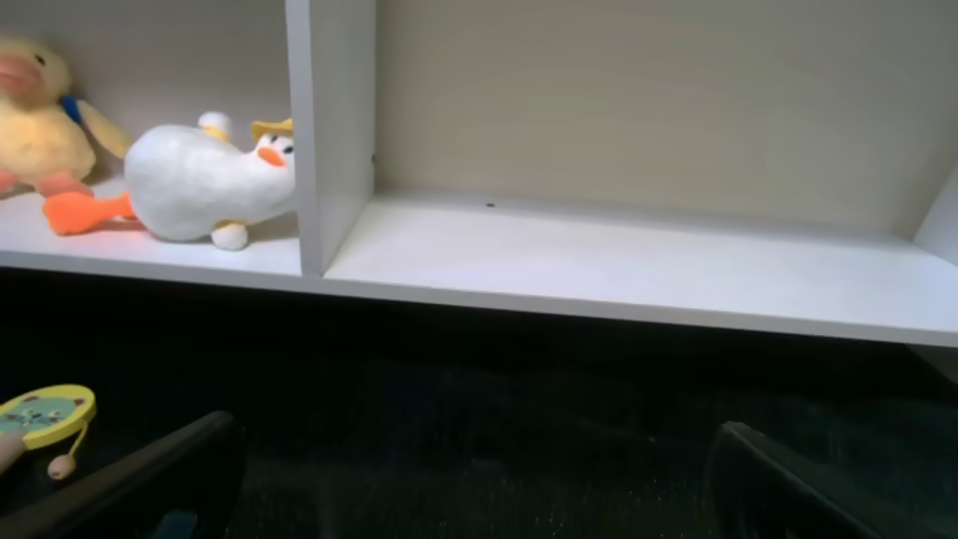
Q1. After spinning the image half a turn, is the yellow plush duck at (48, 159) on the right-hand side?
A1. yes

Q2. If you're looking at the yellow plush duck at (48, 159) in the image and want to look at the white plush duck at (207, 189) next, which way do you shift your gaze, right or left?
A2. right

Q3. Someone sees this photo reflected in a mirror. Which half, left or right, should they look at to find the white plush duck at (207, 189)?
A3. right

